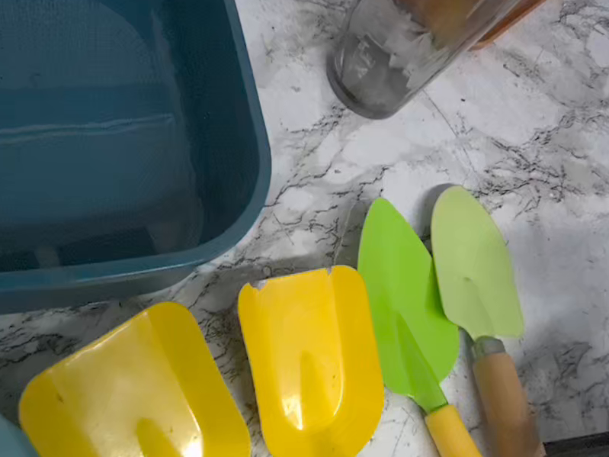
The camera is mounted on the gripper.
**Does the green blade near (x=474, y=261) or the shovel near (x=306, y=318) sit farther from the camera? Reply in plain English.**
From the camera's viewpoint, the farther of the green blade near (x=474, y=261) and the shovel near (x=306, y=318) is the green blade.

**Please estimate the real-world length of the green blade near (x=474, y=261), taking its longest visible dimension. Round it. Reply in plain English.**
In real life, the green blade near (x=474, y=261) is about 9 cm long.

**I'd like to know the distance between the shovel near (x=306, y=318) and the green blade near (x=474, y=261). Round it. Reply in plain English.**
The estimated distance from the green blade near (x=474, y=261) to the shovel near (x=306, y=318) is 13 cm.

